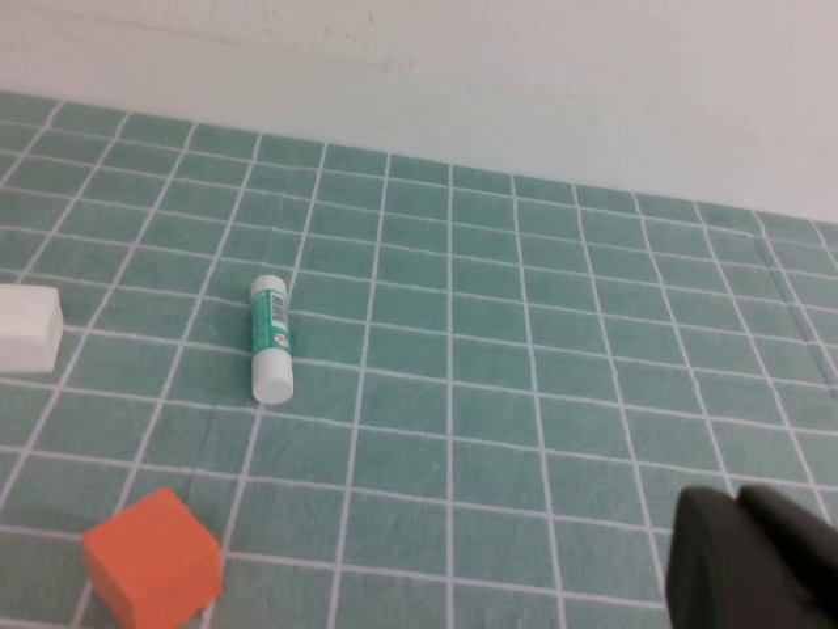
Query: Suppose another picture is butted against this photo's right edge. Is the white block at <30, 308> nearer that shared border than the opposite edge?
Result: no
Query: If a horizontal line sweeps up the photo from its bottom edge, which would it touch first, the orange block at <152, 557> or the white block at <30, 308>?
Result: the orange block
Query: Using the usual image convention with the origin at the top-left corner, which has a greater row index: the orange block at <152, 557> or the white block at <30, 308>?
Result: the orange block
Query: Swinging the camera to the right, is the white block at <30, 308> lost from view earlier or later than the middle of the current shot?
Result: earlier
